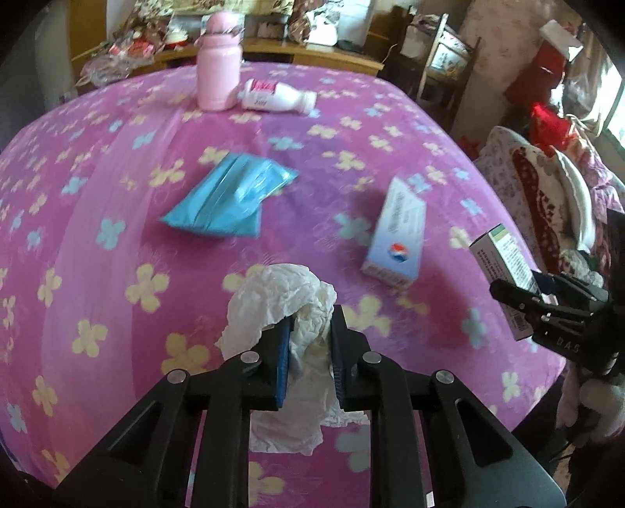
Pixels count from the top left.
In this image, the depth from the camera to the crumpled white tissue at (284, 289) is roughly 11 centimeters.
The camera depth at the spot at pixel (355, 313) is 18 centimeters.
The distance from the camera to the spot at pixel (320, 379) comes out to 9 centimeters.
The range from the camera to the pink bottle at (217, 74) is 26 centimeters.
